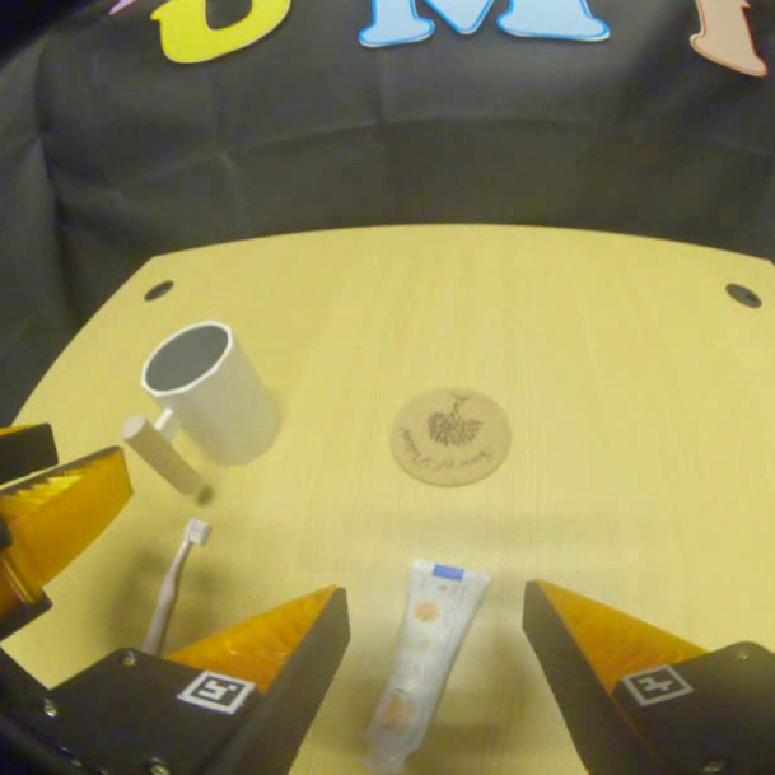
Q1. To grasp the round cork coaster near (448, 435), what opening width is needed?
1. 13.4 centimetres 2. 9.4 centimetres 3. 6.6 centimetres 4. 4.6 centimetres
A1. 2

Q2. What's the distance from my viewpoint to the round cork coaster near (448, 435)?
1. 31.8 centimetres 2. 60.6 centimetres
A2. 1

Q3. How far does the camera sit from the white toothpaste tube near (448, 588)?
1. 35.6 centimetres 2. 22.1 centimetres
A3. 2

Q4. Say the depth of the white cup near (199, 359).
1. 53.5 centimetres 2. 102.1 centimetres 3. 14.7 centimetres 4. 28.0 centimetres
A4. 4

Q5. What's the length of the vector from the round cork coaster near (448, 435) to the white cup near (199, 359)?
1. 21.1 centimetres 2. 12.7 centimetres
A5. 1

